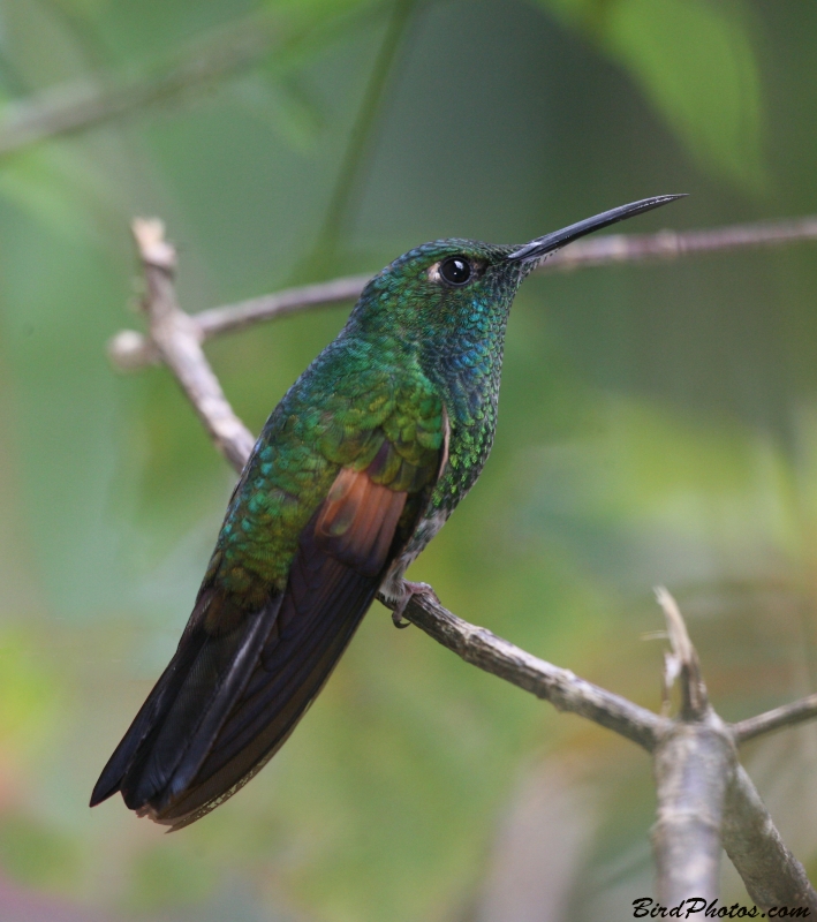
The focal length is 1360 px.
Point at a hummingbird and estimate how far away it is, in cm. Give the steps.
Location: (331, 518)
Edge pixels: (146, 813), (644, 199)
Span in the image = sqrt((644 - 146)^2 + (813 - 199)^2) = 791 px
Real span ≈ 8.6 cm
Distance = focal length * real span / span in the image = 1360 * 8.6 / 791 = 14.8 cm
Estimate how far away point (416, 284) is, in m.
0.163
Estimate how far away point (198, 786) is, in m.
0.133
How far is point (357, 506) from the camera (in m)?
0.145
